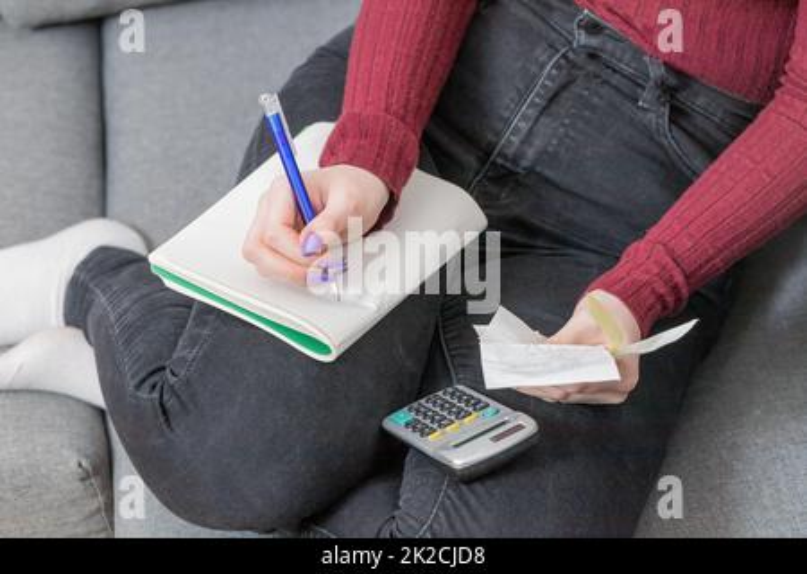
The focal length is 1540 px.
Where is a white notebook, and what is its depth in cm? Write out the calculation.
Pixel: (293, 304)
Edges: (164, 278), (483, 228)
Span in pixels = √((483 − 164)² + (278 − 228)²) = 323 px
True span ≈ 22.9 cm
Depth = focal length × true span / span in pixels = 1540 × 22.9 / 323 = 109.2 cm
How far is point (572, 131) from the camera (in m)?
1.227
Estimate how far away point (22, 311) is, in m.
1.323
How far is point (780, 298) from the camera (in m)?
1.280
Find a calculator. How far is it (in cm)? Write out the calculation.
Pixel: (463, 431)
Edges: (384, 420), (535, 440)
Span in pixels = √((535 − 384)² + (440 − 420)²) = 152 px
True span ≈ 10.5 cm
Depth = focal length × true span / span in pixels = 1540 × 10.5 / 152 = 106.4 cm
